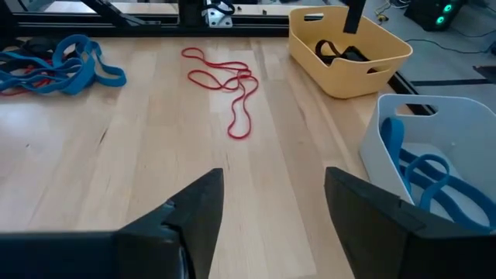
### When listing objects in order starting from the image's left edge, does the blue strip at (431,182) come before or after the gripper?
after

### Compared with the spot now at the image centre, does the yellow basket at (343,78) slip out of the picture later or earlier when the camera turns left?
earlier

